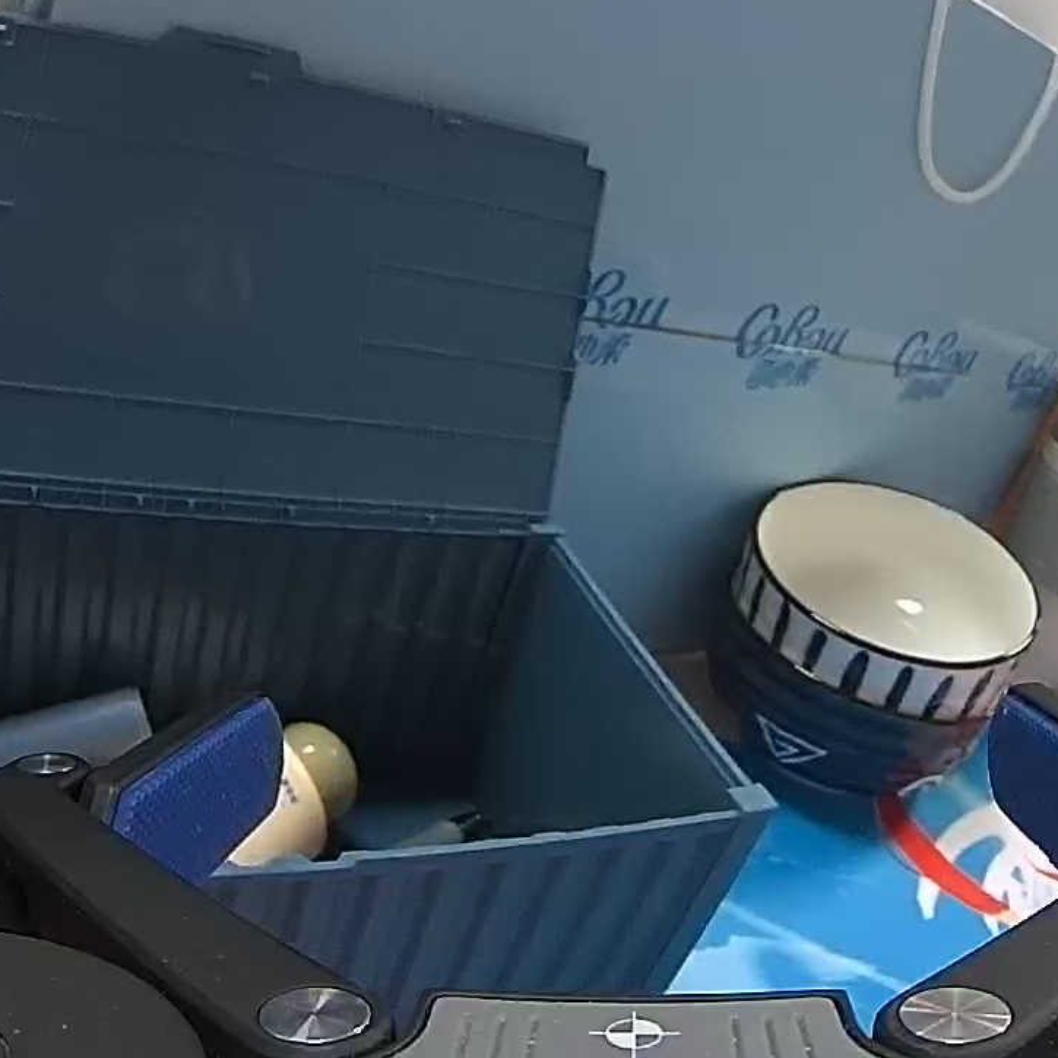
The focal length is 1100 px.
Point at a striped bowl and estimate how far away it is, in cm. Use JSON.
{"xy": [867, 586], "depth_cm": 36.8}
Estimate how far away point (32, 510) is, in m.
0.212
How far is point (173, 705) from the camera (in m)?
0.249
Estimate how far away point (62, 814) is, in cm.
8.3
